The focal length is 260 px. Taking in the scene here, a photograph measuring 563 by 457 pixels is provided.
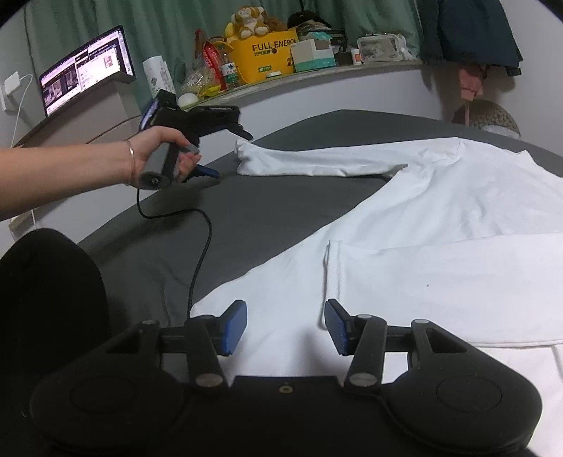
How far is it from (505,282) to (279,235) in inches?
10.42

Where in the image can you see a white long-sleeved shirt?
[439,225]

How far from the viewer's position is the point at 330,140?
562mm

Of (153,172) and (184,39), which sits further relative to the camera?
(184,39)

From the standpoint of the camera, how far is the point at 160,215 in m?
0.46

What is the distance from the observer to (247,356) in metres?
0.20

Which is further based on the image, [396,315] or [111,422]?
[396,315]

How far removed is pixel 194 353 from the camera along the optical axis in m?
0.07

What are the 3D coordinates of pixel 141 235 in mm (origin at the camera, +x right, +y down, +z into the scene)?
(-259, -14, 421)

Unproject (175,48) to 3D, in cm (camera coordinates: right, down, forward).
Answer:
(-57.5, -100.9, 99.7)

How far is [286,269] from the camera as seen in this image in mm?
268

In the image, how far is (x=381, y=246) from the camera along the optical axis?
0.859 feet

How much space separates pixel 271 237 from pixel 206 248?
0.09 metres

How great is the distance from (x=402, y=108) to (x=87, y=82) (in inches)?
51.29

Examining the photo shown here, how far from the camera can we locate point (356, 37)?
1.13m

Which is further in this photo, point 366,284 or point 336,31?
point 336,31

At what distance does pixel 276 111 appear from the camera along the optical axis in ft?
2.33

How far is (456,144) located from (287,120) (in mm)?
502
